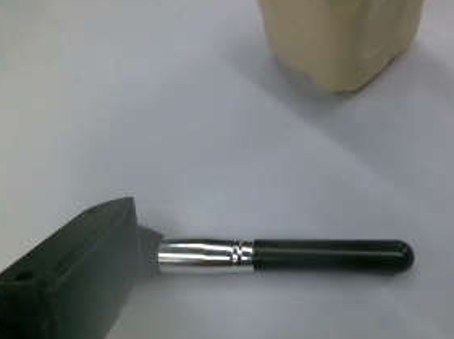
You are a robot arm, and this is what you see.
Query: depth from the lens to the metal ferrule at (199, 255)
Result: The metal ferrule at (199, 255) sits about 7.2 inches away.
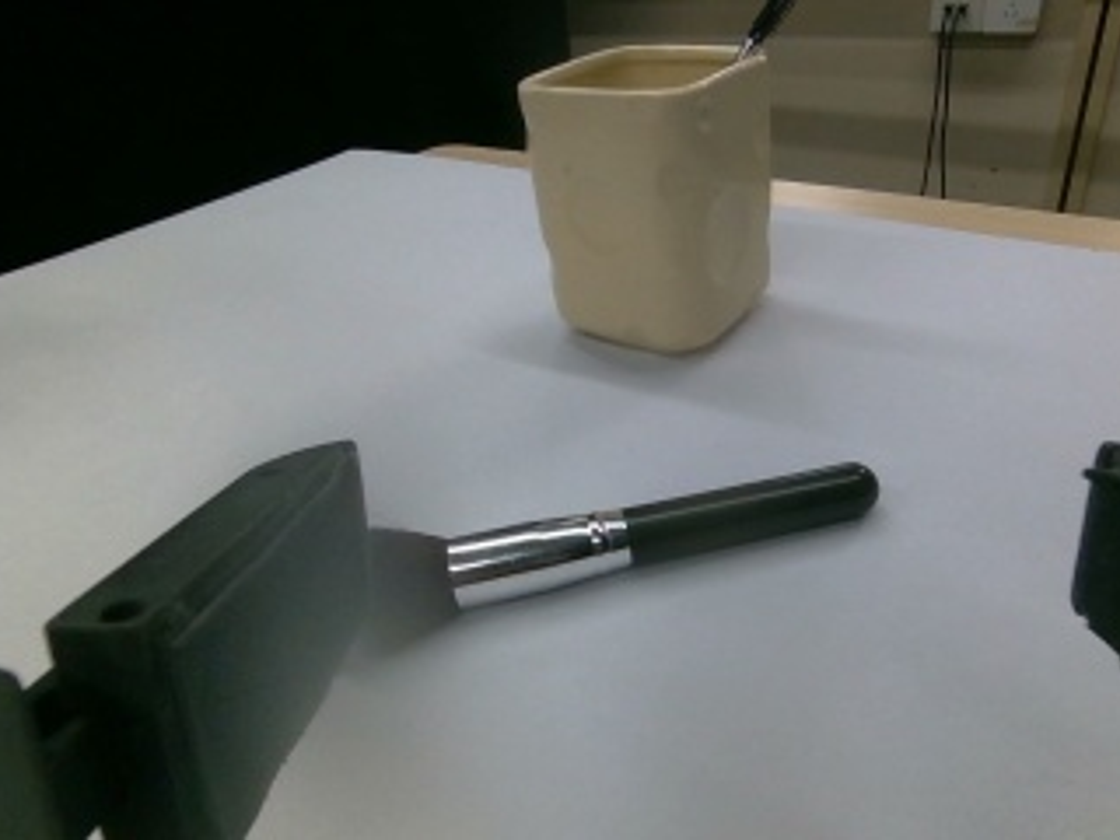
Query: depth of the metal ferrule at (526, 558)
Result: The metal ferrule at (526, 558) sits about 8.4 inches away.
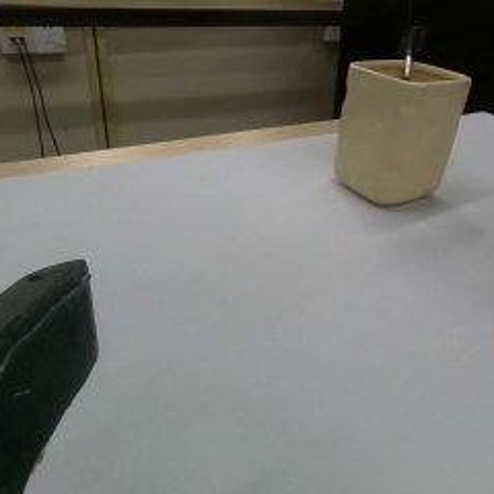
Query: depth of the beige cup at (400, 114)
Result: The beige cup at (400, 114) sits about 13.7 inches away.
